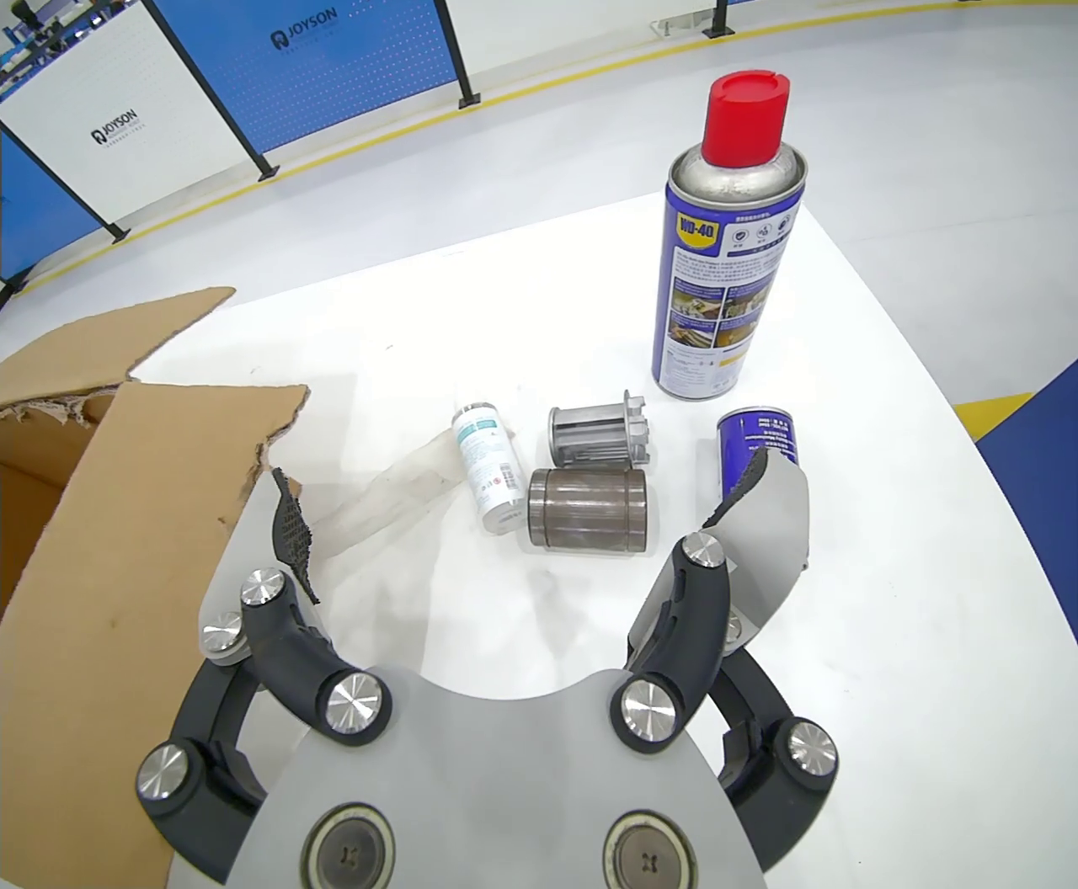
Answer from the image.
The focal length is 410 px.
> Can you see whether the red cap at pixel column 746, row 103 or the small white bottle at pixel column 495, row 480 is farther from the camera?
the small white bottle
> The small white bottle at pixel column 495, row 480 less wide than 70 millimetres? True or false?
true
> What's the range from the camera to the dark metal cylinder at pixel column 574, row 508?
24.5 centimetres
